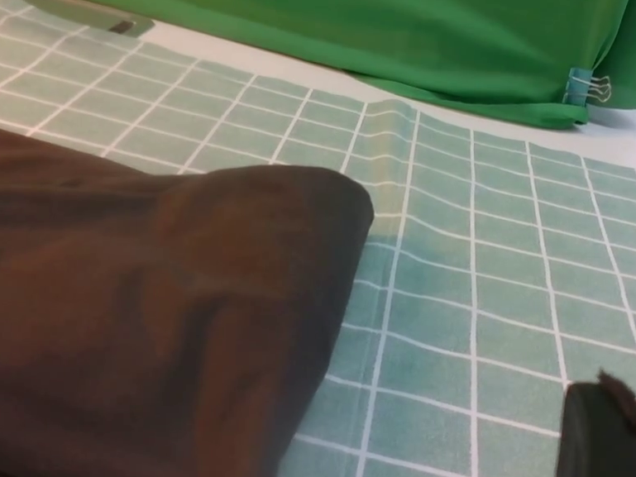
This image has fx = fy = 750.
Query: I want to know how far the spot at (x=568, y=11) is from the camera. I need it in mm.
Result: Around 637 millimeters
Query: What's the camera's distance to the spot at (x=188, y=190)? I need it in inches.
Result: Around 15.2 inches
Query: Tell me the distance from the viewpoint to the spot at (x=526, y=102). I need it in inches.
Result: Around 26.7 inches
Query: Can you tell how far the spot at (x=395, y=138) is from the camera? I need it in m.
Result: Around 0.585 meters
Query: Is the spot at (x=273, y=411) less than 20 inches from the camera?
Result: Yes
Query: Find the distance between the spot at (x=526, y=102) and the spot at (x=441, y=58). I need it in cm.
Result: Around 8.9 centimeters
